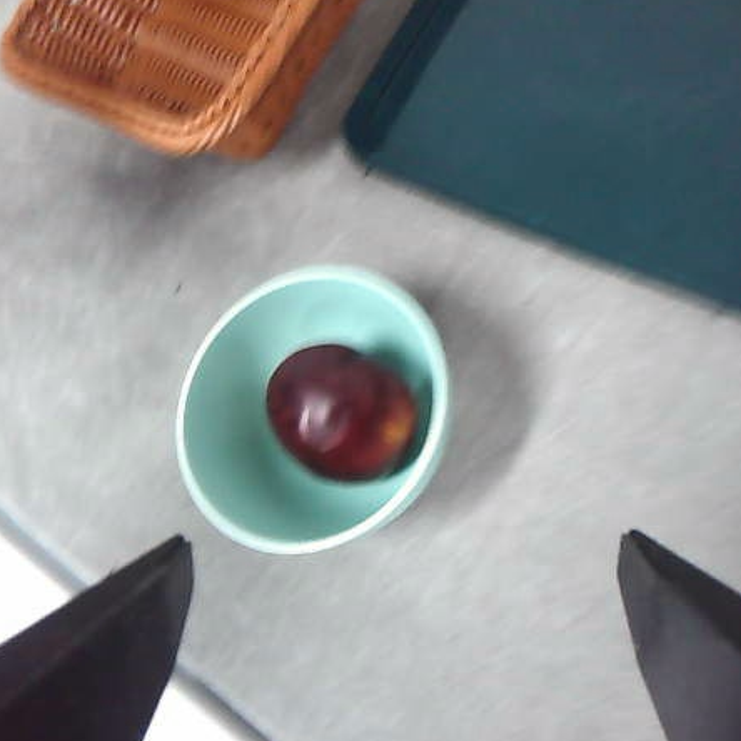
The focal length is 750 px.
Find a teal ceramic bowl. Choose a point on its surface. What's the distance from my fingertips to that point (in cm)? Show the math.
Where the fingertips would meet: pixel (411, 557), depth ~ 12.3 cm
Teal ceramic bowl: pixel (249, 486), depth ~ 34.1 cm
Forward = object depth - fingertip depth = 34.1 - 12.3 = 21.8 cm
Right of the fingertips ~ -7.2 cm
Down from the fingertips ~ 2.0 cm
Straight-line distance = sqrt(forward**2 + right**2 + down**2) = sqrt(21.8**2 + (-7.2)**2 + 2.0**2) = 23.0 cm
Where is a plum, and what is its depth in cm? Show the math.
Pixel: (342, 411)
Edge pixels: (270, 379), (406, 446)
Apparent span = sqrt((406 - 270)**2 + (446 - 379)**2) = 152 px
Real span ~ 6.4 cm
Depth = focal length * real span / apparent span = 750 * 6.4 / 152 = 31.6 cm
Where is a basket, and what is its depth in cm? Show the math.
Pixel: (182, 65)
Edge pixels: (5, 68), (316, 68)
Apparent span = 316 - 5 = 311 px
Real span ~ 17.6 cm
Depth = focal length * real span / apparent span = 750 * 17.6 / 311 = 42.4 cm
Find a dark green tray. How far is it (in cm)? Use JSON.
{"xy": [716, 136], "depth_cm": 33.8}
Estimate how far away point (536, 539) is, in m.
0.314
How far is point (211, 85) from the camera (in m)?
0.445
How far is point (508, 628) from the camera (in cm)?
30.6
